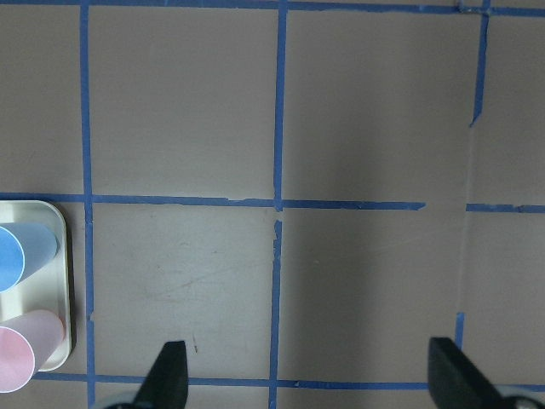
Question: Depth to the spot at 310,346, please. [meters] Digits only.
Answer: 0.518

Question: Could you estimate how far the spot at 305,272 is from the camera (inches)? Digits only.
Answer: 20.0

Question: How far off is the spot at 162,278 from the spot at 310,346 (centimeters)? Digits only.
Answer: 21.2

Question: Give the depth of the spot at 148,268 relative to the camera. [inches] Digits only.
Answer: 20.0

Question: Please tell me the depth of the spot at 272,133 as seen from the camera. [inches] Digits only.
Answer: 19.3

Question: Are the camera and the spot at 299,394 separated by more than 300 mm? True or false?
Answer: True.

